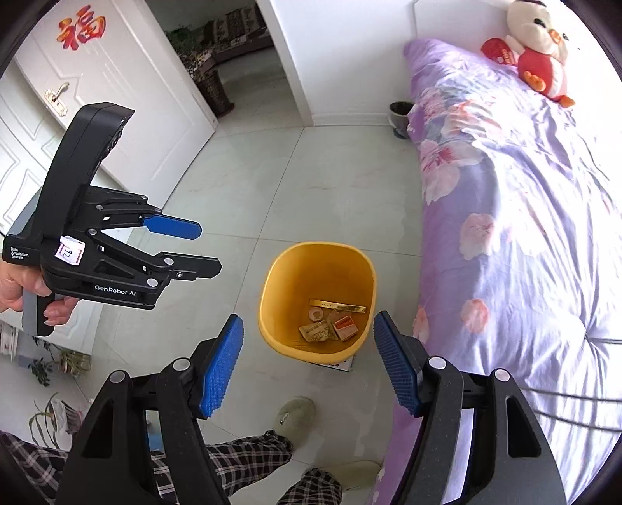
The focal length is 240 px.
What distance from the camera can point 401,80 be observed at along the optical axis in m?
0.850

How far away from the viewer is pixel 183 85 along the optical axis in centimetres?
113.4

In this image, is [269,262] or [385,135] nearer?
[269,262]

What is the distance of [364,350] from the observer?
693mm

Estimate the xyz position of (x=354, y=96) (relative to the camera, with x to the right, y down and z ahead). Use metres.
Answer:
(0.224, -0.824, 1.019)

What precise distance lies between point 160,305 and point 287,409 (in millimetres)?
757

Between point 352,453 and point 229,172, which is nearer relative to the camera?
point 352,453

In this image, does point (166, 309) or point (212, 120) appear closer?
point (166, 309)

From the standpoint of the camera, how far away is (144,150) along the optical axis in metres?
1.058

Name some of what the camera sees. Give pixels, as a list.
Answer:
- plush toy (539, 58)

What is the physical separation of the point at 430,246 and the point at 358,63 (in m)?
0.998

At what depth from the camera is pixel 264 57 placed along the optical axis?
8.029 ft

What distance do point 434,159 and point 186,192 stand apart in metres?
1.340

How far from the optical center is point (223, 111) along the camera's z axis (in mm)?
1642

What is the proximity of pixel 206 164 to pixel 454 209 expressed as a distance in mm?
1464

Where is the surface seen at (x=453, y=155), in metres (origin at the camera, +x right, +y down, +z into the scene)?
(0.277, -0.196, 0.375)

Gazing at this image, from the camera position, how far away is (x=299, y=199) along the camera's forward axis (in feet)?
3.357

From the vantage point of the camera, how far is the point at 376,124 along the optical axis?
3.755 ft
